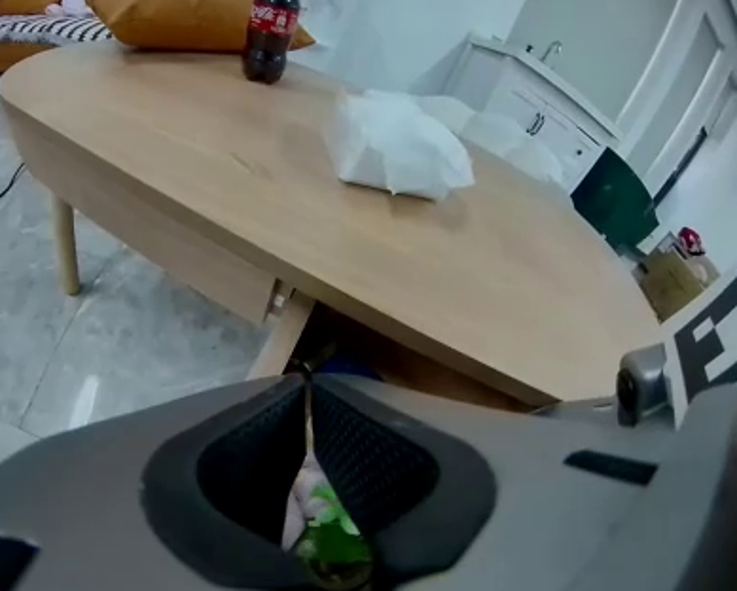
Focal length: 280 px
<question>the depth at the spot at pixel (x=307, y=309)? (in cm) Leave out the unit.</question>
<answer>16.9</answer>
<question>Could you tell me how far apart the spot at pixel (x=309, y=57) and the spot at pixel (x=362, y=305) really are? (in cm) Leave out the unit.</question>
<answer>138.3</answer>
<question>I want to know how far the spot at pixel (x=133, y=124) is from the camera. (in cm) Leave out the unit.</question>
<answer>14.1</answer>
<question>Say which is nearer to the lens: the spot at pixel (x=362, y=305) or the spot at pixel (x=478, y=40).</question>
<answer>spot at pixel (x=362, y=305)</answer>
